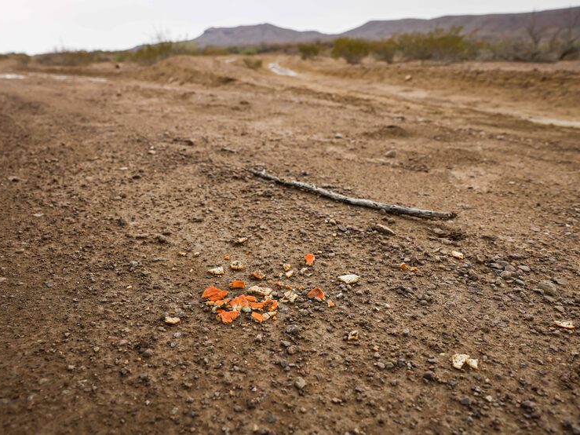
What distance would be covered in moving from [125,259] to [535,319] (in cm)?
261

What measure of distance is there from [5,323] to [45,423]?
0.77 m

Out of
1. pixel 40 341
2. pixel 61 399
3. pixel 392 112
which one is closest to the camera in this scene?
pixel 61 399

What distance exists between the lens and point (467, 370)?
69.8 inches

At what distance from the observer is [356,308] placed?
2129 mm

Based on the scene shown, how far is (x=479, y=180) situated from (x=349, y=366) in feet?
10.3

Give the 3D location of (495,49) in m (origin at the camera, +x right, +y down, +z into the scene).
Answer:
(8.99, -7.34, 15.93)

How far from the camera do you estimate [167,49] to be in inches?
747

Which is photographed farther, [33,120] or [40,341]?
[33,120]

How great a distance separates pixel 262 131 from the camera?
5.52 m

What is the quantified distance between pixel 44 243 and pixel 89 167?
5.25 ft

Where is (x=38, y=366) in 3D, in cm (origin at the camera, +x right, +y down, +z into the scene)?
(-117, 69, 162)

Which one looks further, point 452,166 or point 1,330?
point 452,166

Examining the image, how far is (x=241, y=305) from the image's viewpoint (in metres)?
2.11

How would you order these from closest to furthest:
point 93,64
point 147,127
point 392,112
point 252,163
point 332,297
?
1. point 332,297
2. point 252,163
3. point 147,127
4. point 392,112
5. point 93,64

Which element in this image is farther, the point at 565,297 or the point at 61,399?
the point at 565,297

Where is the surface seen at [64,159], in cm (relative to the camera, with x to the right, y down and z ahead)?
(-268, -70, 416)

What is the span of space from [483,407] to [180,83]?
11769 millimetres

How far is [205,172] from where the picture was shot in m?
3.85

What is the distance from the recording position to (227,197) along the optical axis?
3371 millimetres

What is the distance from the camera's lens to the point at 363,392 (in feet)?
5.39

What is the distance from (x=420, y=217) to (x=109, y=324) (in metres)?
2.51

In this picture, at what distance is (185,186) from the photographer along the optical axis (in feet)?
11.6
